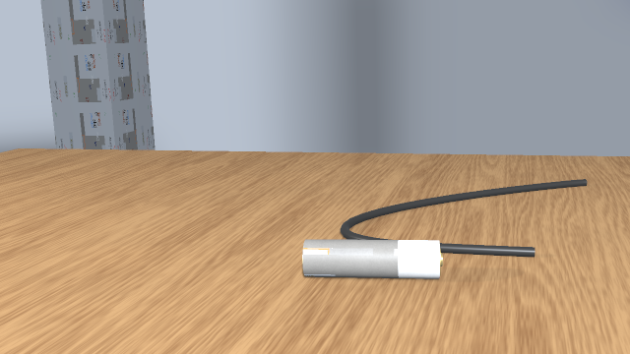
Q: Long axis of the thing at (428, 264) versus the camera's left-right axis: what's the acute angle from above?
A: ~8 degrees.
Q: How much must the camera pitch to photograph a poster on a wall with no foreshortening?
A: ~11 degrees.
